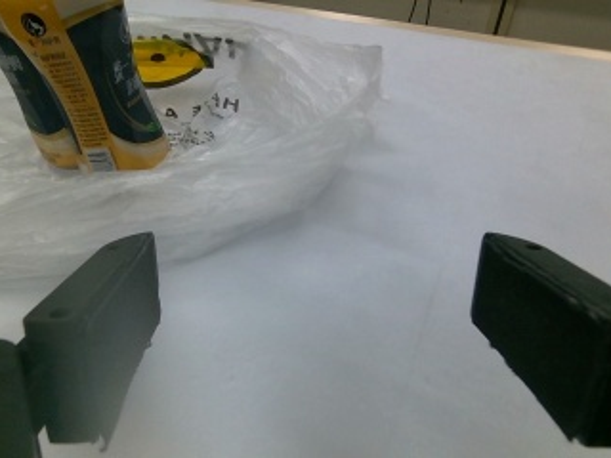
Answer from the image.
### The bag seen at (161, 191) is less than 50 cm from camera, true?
Yes

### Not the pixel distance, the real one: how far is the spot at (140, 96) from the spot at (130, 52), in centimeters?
Approximately 2.4 cm

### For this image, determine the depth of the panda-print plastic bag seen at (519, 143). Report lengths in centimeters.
Not visible

